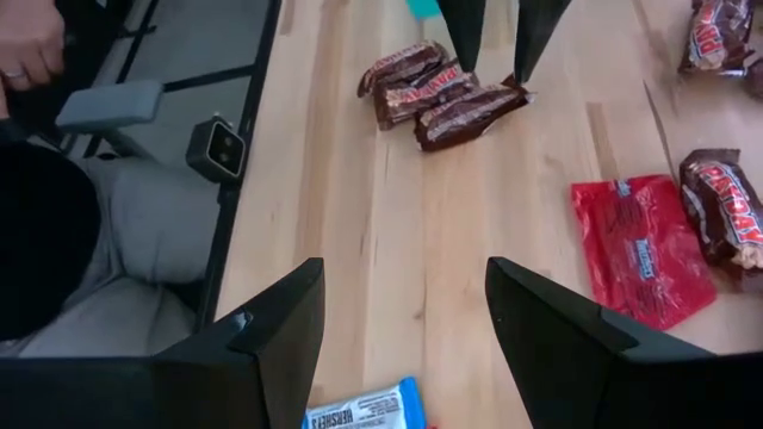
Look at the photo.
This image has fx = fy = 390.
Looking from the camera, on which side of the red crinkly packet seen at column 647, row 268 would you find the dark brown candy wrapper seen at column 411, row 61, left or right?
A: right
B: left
B
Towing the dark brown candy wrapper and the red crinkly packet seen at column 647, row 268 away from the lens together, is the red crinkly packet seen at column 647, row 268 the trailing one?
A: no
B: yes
B
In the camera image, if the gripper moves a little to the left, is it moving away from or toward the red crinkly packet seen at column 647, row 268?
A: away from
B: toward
A
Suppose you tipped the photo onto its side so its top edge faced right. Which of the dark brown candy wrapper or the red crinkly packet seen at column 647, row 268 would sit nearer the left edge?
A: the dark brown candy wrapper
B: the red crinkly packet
B
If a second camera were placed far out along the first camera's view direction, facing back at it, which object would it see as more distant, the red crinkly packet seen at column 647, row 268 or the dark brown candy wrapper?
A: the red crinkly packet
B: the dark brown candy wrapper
A
